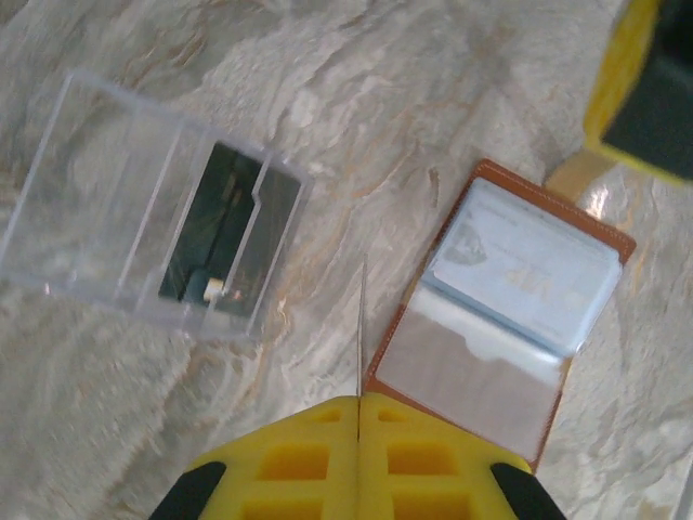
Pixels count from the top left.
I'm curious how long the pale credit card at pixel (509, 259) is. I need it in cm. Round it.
Around 10 centimeters, longest side.
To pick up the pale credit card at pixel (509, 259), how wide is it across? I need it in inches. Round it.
About 3 inches, judging by the image.
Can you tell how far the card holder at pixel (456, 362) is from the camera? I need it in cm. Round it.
I'd estimate 23 centimeters.
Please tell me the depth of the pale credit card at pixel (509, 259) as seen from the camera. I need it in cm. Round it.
About 24 centimeters from the camera.
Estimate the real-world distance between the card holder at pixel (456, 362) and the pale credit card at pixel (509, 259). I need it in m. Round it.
Straight line: 0.06 meters.
